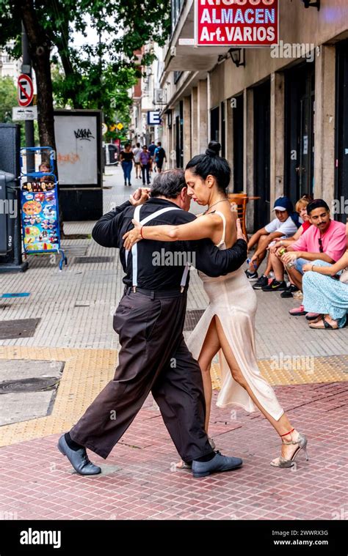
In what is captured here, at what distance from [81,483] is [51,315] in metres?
5.17

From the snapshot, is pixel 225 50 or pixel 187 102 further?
pixel 187 102

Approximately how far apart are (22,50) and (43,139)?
2517 millimetres

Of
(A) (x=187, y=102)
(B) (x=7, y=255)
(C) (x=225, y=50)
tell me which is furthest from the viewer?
(A) (x=187, y=102)

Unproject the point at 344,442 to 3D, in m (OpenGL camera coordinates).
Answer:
(1.07, -1.03, -5.48)

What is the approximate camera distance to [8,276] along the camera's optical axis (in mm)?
13000

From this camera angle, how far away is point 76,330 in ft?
29.8

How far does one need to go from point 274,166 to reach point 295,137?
773mm

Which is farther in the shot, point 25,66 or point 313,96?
point 25,66

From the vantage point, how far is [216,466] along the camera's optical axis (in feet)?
16.3

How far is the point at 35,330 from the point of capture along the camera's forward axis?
30.2 ft

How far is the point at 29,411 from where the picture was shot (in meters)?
6.47

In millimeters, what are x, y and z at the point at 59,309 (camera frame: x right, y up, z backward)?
(-1344, -372, -10273)

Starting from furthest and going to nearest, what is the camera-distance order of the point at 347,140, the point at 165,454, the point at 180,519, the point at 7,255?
the point at 7,255
the point at 347,140
the point at 165,454
the point at 180,519

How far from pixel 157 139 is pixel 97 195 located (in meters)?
43.5

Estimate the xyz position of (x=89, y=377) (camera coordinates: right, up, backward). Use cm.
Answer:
(-71, -83, -730)

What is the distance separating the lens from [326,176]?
10.5 m

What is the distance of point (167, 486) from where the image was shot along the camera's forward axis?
482 centimetres

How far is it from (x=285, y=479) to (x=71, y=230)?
1510cm

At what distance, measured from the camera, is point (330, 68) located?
34.2 ft

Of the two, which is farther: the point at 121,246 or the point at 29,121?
the point at 29,121

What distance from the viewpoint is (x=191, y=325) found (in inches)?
360

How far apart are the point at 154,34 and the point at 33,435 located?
1641 centimetres
